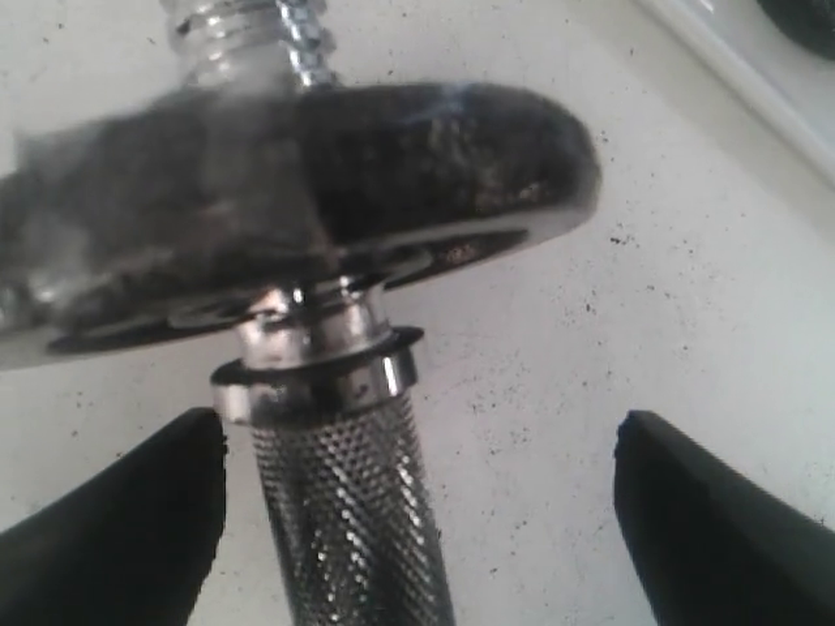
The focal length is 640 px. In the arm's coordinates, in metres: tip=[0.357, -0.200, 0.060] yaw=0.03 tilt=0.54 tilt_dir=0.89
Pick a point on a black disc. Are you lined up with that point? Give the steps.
Black disc: pixel (393, 157)
Going straight down, the gripper lands at: (368, 423)
Error right in the image ≈ -0.027 m (measured parallel to the ground, though from here the point appears right of the landing spot)
Error up in the image ≈ 0.041 m
Image right, in the arm's axes = (cos(yaw), sin(yaw)) = (cos(0.03), sin(0.03)) = (1.000, 0.030)
Image up, in the arm's axes = (-sin(yaw), cos(yaw)) = (-0.030, 1.000)
Move = error right * image right + error up * image up = -0.027 * (1.000, 0.030) + 0.041 * (-0.030, 1.000) = (-0.028, 0.040) m
Goal = tip + move = (0.357, -0.200) + (-0.028, 0.040) = (0.329, -0.160) m
Length of the move = sqrt((-0.028)^2 + 0.040^2) = 0.049 m
Lined up (within 0.02 m)? 0.049 >= 0.02, so no
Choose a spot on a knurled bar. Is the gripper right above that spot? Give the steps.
Knurled bar: pixel (354, 523)
Going straight down, the gripper lands at: (368, 423)
Error right in the image ≈ -0.021 m
Error up in the image ≈ 0.000 m
Image right, in the arm's axes = (cos(yaw), sin(yaw)) = (cos(0.03), sin(0.03)) = (1.000, 0.030)
Image up, in the arm's axes = (-sin(yaw), cos(yaw)) = (-0.030, 1.000)
Move = error right * image right + error up * image up = -0.021 * (1.000, 0.030) + 0.000 * (-0.030, 1.000) = (-0.021, -0.001) m
Goal = tip + move = (0.357, -0.200) + (-0.021, -0.001) = (0.336, -0.201) m
Length of the move = sqrt((-0.021)^2 + (-0.001)^2) = 0.021 m
Lined up (within 0.02 m)? 0.021 >= 0.02, so no
